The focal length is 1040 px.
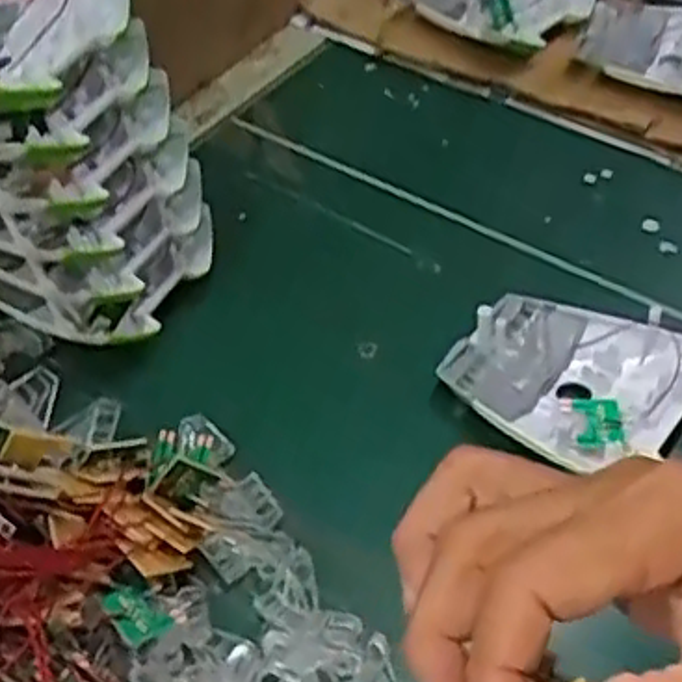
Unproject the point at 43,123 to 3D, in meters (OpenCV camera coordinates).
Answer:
(-0.124, -0.091, 0.437)

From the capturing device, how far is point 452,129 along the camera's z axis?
25.14 inches

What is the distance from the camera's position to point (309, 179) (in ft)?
1.969

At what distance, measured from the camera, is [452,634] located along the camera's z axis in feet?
0.817

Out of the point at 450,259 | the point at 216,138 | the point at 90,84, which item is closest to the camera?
the point at 90,84

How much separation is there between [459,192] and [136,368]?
0.689 feet

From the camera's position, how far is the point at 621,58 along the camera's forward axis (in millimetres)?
660

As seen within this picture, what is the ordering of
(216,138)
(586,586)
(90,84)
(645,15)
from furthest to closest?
(645,15) → (216,138) → (90,84) → (586,586)

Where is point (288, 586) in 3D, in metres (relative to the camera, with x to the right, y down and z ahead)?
(-0.020, 0.097, 0.404)

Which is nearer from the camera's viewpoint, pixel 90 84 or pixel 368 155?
pixel 90 84

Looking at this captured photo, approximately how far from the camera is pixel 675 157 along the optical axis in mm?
617

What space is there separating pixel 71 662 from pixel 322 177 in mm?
330

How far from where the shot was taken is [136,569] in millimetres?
396

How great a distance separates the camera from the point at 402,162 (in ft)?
1.971

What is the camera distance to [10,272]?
18.98 inches

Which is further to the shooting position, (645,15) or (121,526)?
(645,15)

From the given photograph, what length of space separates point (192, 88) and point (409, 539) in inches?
17.45

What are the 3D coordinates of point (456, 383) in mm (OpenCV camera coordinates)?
(52, 20, 474)

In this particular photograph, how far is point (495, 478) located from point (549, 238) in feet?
1.015

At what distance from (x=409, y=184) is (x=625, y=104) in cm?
14.4

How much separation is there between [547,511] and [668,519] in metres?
0.031

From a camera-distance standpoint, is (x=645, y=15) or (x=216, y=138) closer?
(x=216, y=138)

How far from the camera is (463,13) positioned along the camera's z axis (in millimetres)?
674
